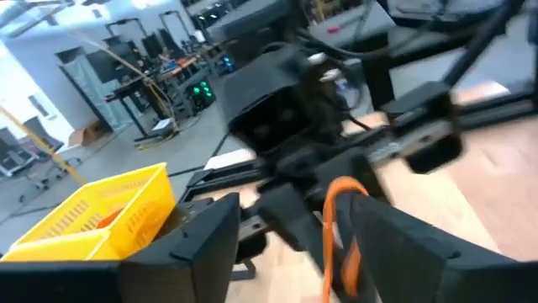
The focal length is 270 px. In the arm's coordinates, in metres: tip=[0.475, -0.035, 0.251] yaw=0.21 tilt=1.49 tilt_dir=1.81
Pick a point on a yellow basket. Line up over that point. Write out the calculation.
Yellow basket: at (64, 239)
Spot straight below the gripper: (325, 272)
Error right in the image ≈ -0.238 m
Error up in the image ≈ 0.109 m
Image right, in the arm's axes = (cos(yaw), sin(yaw)) = (cos(0.21), sin(0.21)) = (0.978, 0.208)
Image up, in the arm's axes = (-sin(yaw), cos(yaw)) = (-0.208, 0.978)
Move = error right × image right + error up × image up = -0.238 × (0.978, 0.208) + 0.109 × (-0.208, 0.978) = (-0.255, 0.057) m
Goal = tip + move = (0.475, -0.035) + (-0.255, 0.057) = (0.220, 0.022) m
Distance to move = √((-0.255)² + 0.057²) = 0.261 m
Lined up already (within 0.02 m)? 0.261 ≥ 0.02, so no
